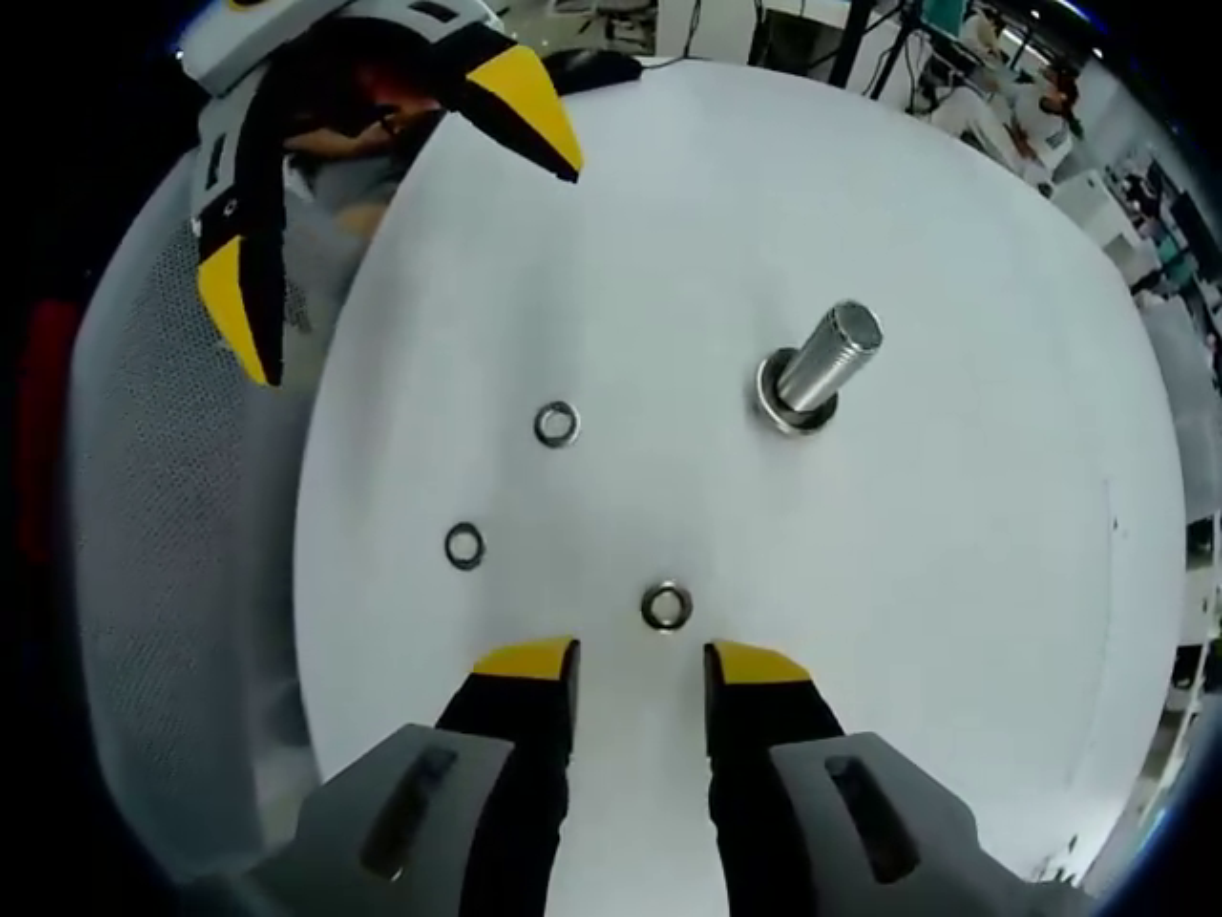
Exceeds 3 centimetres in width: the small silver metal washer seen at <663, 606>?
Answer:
nope
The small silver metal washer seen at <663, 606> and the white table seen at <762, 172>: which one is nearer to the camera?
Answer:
the small silver metal washer
